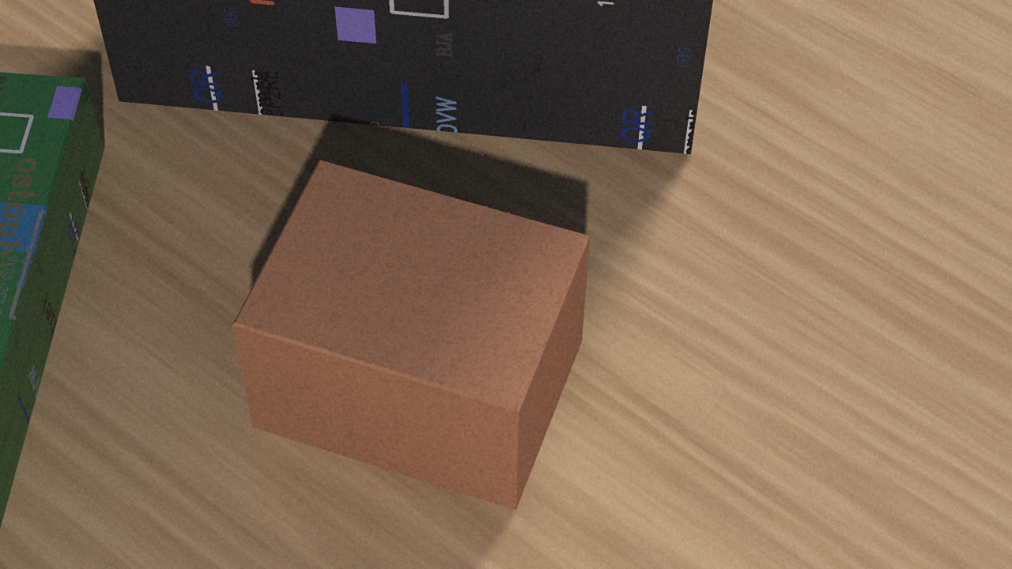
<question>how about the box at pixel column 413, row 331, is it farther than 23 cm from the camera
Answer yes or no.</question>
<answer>Yes.</answer>
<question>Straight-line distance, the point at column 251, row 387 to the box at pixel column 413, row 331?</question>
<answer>Around 6 cm.</answer>
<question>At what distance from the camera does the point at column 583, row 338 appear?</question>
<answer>About 59 cm from the camera.</answer>
